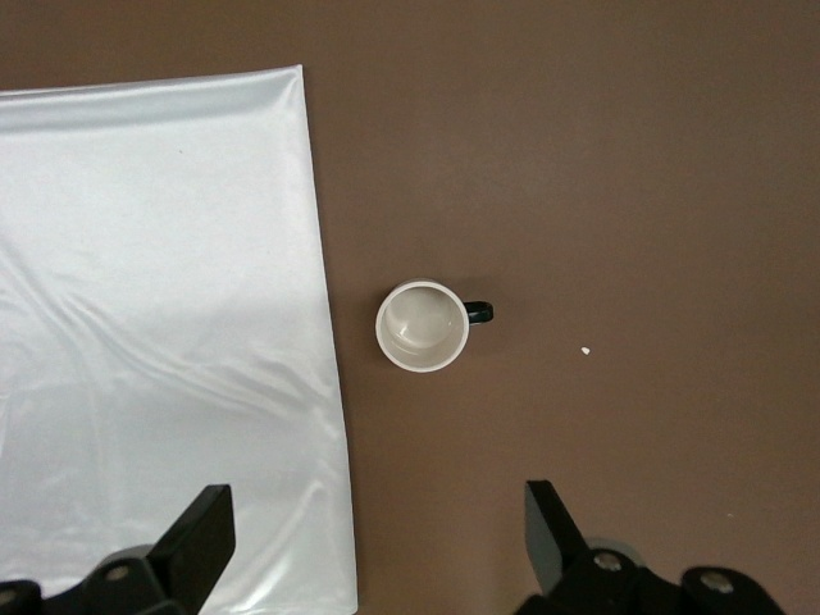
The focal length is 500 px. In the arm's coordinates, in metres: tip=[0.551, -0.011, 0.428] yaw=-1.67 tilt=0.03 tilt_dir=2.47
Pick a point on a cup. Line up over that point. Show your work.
Cup: at (423, 319)
Where the gripper would land: (406, 308)
Gap right in the picture ~ 0.019 m
Gap up in the picture ~ -0.013 m
Picture right, in the arm's axes = (cos(yaw), sin(yaw)) = (cos(-1.67), sin(-1.67)) = (-0.099, -0.995)
Picture up, in the arm's axes = (-sin(yaw), cos(yaw)) = (0.995, -0.099)
Move = gap right * picture right + gap up * picture up = 0.019 * (-0.099, -0.995) + (-0.013) * (0.995, -0.099) = (-0.015, -0.018) m
Target = tip + move = (0.551, -0.011) + (-0.015, -0.018) = (0.536, -0.029) m
Distance to move = sqrt((-0.015)**2 + (-0.018)**2) = 0.023 m
Lined up before moving (within 0.02 m)? 0.023 >= 0.02, so no
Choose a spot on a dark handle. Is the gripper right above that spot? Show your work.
Dark handle: at (479, 310)
Where the gripper would land: (406, 308)
Gap right in the picture ~ 0.080 m
Gap up in the picture ~ 0.003 m
Picture right, in the arm's axes = (cos(yaw), sin(yaw)) = (cos(-1.67), sin(-1.67)) = (-0.099, -0.995)
Picture up, in the arm's axes = (-sin(yaw), cos(yaw)) = (0.995, -0.099)
Move = gap right * picture right + gap up * picture up = 0.080 * (-0.099, -0.995) + 0.003 * (0.995, -0.099) = (-0.005, -0.080) m
Target = tip + move = (0.551, -0.011) + (-0.005, -0.080) = (0.546, -0.091) m
Distance to move = sqrt((-0.005)**2 + (-0.080)**2) = 0.080 m
Lined up (within 0.02 m)? 0.080 >= 0.02, so no
